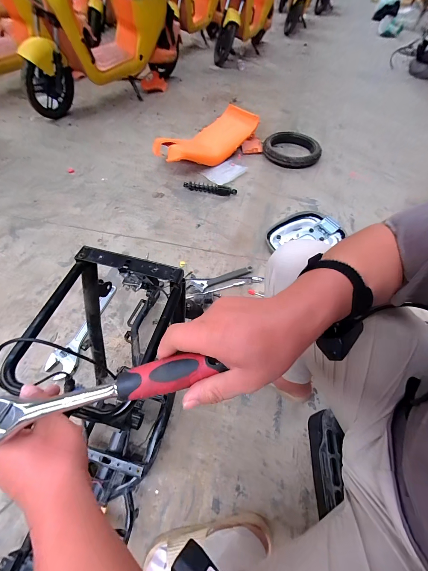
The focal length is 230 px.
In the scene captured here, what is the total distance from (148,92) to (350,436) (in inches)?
100.77

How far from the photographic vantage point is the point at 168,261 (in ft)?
3.340

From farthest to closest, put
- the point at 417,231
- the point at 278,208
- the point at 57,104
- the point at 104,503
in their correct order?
the point at 57,104
the point at 278,208
the point at 104,503
the point at 417,231

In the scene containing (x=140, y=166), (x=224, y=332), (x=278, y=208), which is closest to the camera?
(x=224, y=332)

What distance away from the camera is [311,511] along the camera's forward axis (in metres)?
0.566

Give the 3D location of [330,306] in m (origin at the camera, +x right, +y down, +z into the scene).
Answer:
(0.112, 0.020, 0.222)

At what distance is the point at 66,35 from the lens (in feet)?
4.157

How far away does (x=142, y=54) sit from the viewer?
167.6 cm

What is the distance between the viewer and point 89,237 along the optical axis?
1036 millimetres

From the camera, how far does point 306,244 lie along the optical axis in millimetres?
412

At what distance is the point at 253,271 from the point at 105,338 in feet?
2.010

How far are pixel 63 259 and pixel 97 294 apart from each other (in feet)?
1.961

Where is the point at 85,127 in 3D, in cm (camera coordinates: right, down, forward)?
(-85.5, -105.0, 153.9)

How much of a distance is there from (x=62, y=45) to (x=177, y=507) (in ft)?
7.190

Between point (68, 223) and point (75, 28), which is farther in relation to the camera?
point (75, 28)

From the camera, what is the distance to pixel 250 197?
1220 mm

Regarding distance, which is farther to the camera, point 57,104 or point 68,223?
point 57,104

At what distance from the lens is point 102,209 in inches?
44.69

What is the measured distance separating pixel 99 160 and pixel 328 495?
1772 millimetres

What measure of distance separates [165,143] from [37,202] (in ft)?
2.415

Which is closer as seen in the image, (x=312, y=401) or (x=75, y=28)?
(x=312, y=401)

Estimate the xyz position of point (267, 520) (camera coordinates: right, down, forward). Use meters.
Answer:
(0.128, 0.563, 0.555)

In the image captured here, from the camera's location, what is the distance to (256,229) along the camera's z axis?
1.108m
